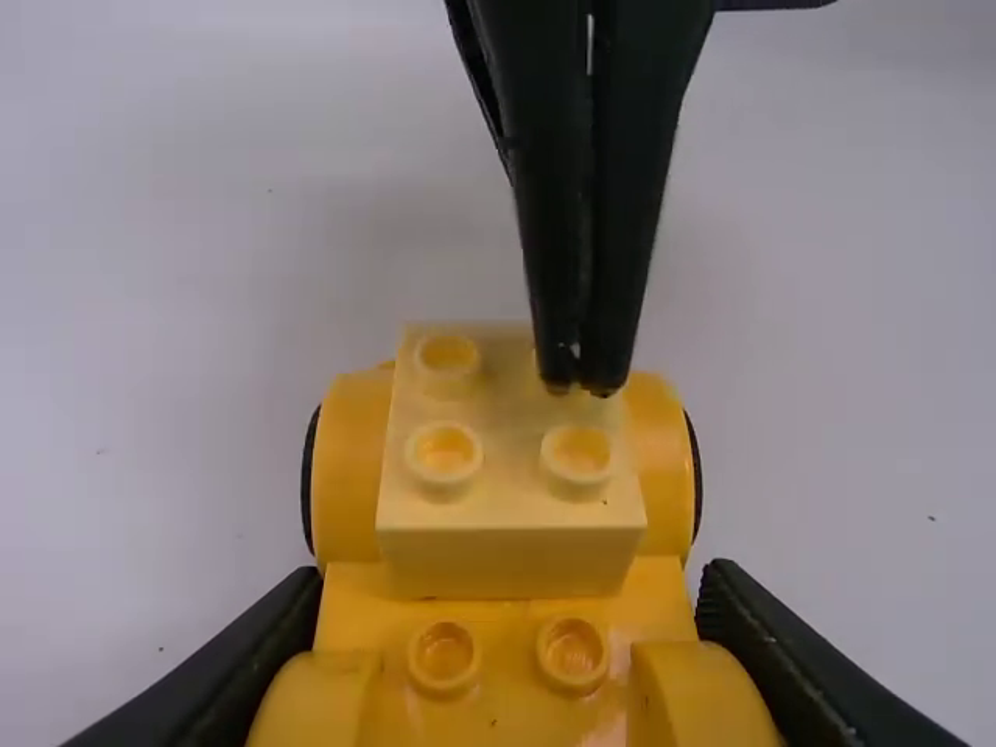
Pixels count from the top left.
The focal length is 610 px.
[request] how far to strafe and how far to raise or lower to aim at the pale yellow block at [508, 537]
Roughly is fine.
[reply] 0.00 m left and 0.03 m up.
